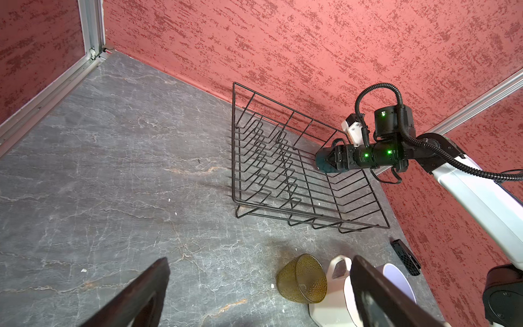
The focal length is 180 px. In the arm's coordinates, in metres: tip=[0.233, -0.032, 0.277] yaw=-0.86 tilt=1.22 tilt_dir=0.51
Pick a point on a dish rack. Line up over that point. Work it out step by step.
Dish rack: pixel (282, 188)
Going straight down, the gripper lands at: (170, 310)
Offset right in the image ≈ 0.228 m
Offset up in the image ≈ 0.267 m
Image right, in the arm's axes = (cos(yaw), sin(yaw)) = (cos(-0.86), sin(-0.86)) = (0.652, -0.758)
Image up, in the arm's axes = (-sin(yaw), cos(yaw)) = (0.758, 0.652)
Move = offset right × image right + offset up × image up = 0.228 × (0.652, -0.758) + 0.267 × (0.758, 0.652) = (0.351, 0.001) m
Target = tip + move = (0.233, -0.032) + (0.351, 0.001) = (0.584, -0.031) m
Distance to move = √(0.351² + 0.001²) = 0.351 m
Lined up to begin with (within 0.02 m)? 0.351 ≥ 0.02, so no
